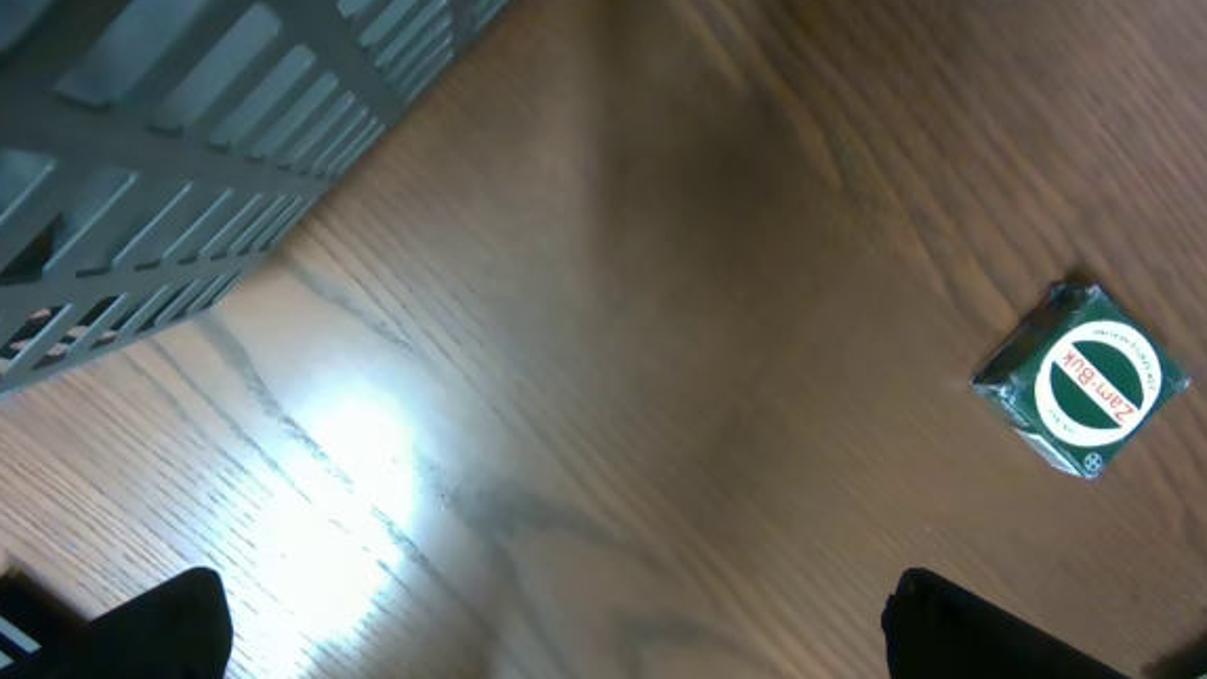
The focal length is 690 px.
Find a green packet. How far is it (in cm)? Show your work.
Position in the image: (1077, 379)
Endpoints: (1022, 323), (1133, 434)
Size in the image = sqrt((1133 - 1022)**2 + (434 - 323)**2) = 157 px
Physical size ~ 6.9 cm
Distance = focal length * physical size / size in the image = 690 * 6.9 / 157 = 30.3 cm
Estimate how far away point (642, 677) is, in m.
0.34
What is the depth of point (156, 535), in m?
0.32
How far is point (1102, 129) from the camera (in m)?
0.30
